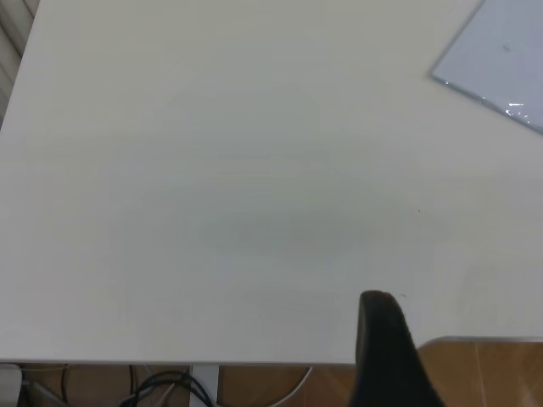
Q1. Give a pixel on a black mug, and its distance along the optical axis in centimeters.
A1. Black mug not found.

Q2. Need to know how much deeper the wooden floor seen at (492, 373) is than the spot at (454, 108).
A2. 56.2 centimetres.

